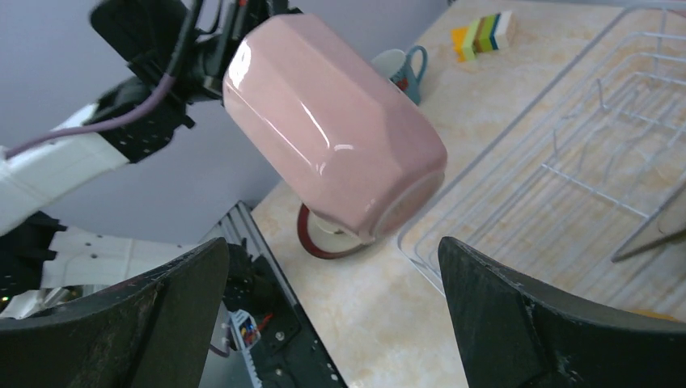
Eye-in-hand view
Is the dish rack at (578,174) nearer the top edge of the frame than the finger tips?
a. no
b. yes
b

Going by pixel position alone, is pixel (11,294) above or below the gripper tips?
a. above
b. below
b

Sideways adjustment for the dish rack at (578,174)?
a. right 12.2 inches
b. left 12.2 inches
a

